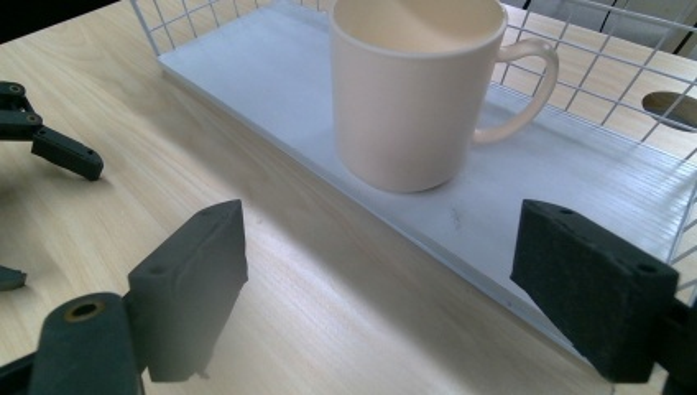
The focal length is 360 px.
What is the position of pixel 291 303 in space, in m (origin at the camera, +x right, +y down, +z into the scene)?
(-0.030, 0.057, 0.191)

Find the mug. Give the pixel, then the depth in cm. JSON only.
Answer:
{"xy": [415, 91], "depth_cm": 15.3}

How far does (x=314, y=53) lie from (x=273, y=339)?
241 mm

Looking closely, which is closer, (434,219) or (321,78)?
(434,219)

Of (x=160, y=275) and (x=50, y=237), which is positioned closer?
(x=160, y=275)

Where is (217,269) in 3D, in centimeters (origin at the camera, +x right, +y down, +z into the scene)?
(-2.9, 1.6, 8.1)

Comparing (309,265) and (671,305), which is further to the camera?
(309,265)

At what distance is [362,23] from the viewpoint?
7.56 inches

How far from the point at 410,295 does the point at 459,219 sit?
5.1 cm

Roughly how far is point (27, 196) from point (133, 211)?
8.1cm

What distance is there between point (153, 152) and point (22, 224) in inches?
3.56

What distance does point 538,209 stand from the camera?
3.53 inches

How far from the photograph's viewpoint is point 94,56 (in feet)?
1.156

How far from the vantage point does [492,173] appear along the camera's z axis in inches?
8.76

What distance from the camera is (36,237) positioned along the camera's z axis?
0.222 m

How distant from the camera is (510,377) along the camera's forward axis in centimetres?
16.6

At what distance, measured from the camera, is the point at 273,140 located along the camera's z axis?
0.844 ft

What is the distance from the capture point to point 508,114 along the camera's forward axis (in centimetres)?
25.9
